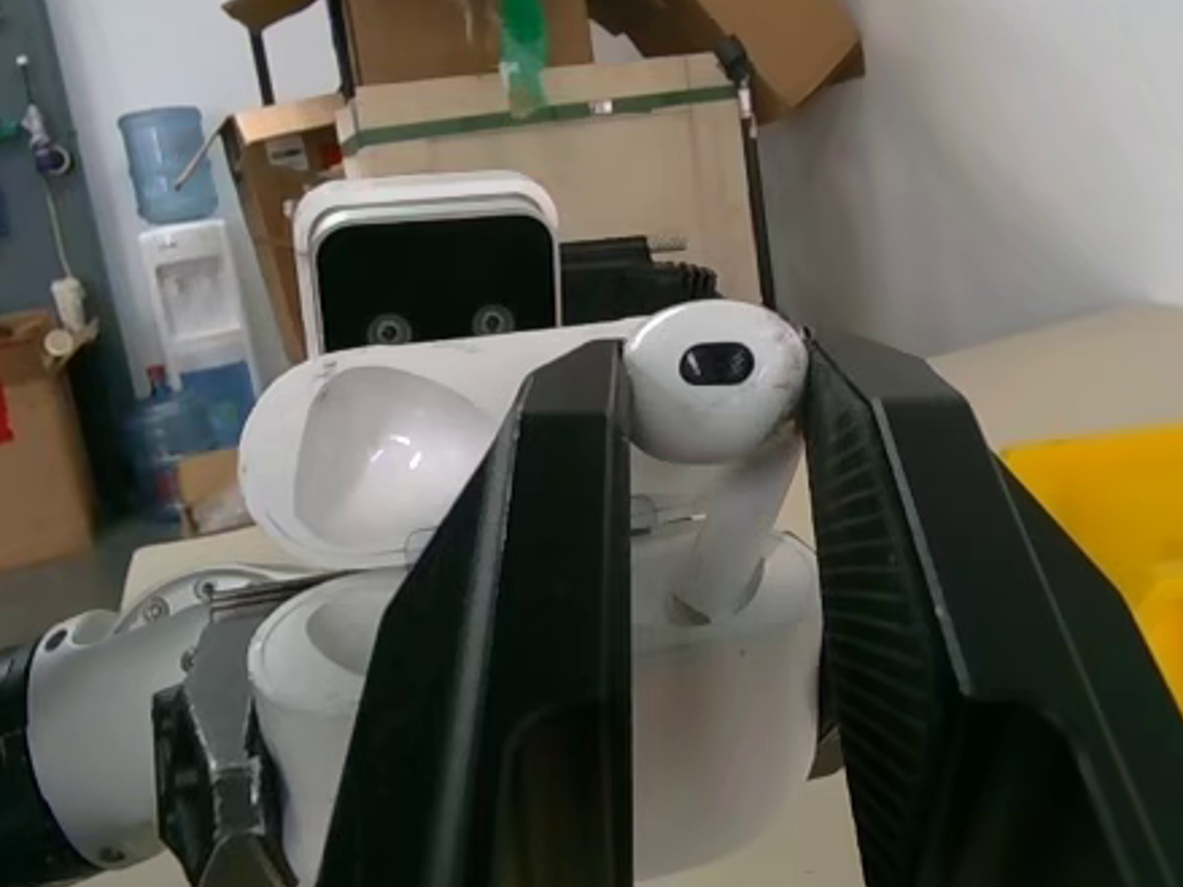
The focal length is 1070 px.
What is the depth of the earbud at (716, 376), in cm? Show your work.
Real size ≈ 1.5 cm
Edges: (716, 300), (716, 462)
Size in pixels = 462 - 300 = 162 px
Depth = focal length * real size / size in pixels = 1070 * 1.5 / 162 = 9.9 cm
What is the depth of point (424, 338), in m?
0.189
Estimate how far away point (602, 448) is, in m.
0.073
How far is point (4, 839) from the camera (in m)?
0.225
